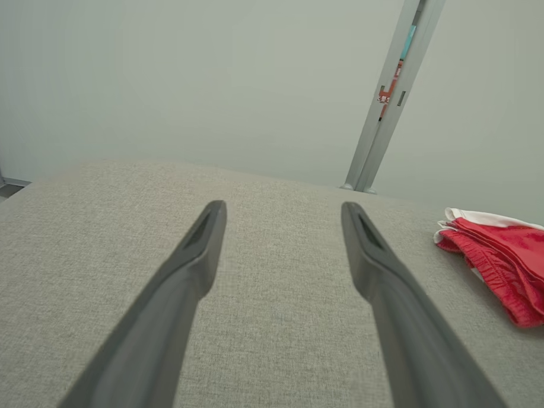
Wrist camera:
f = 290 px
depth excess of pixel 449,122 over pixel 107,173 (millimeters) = 291
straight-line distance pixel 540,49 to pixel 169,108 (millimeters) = 850
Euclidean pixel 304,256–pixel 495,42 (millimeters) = 672
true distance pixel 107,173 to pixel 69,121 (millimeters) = 475
